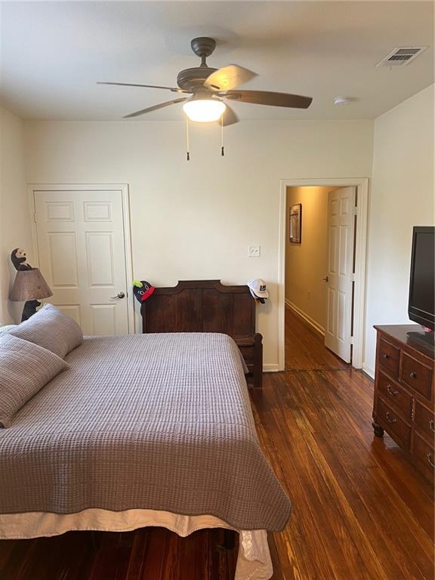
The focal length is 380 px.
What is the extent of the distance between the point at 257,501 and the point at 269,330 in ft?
8.90

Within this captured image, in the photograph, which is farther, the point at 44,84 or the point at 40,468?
the point at 44,84

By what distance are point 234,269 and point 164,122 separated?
1651mm

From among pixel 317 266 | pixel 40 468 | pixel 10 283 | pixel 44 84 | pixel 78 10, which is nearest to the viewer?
pixel 40 468

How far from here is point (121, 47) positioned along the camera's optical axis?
225cm

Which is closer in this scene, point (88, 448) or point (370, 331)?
point (88, 448)

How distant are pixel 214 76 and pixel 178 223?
226 centimetres

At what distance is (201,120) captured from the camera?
85.7 inches

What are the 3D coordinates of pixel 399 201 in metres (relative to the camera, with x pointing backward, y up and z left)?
(-3.46, 0.81, -1.66)

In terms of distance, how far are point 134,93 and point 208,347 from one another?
2076 mm

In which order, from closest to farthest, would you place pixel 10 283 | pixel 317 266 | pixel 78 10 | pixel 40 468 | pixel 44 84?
pixel 40 468 → pixel 78 10 → pixel 44 84 → pixel 10 283 → pixel 317 266

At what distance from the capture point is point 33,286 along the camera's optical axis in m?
3.29

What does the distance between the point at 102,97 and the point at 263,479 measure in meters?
3.04

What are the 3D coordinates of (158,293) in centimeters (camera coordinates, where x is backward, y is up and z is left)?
(-398, -4, 62)

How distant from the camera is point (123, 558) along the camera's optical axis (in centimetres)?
185

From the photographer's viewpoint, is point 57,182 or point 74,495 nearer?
point 74,495

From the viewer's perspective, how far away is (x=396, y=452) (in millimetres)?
2686

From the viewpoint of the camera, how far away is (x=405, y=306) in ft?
11.0

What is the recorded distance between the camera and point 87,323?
13.5 feet

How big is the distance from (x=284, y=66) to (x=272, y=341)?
2.69 meters

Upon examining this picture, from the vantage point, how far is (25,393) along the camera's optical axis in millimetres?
1883

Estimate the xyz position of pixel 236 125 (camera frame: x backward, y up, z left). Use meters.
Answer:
(-3.86, 1.67, -0.19)

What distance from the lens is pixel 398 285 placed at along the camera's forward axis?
3492 mm
